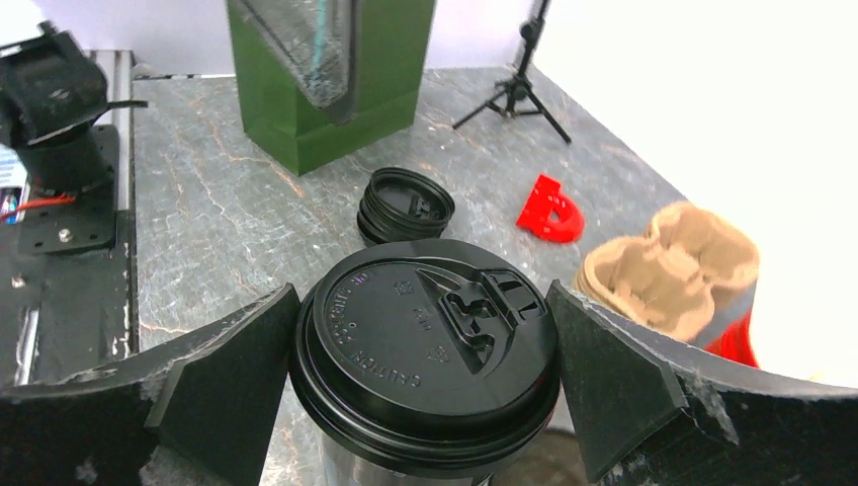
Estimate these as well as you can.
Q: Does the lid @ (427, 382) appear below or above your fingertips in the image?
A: below
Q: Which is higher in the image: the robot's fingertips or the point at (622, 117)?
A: the point at (622, 117)
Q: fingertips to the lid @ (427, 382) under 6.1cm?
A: yes
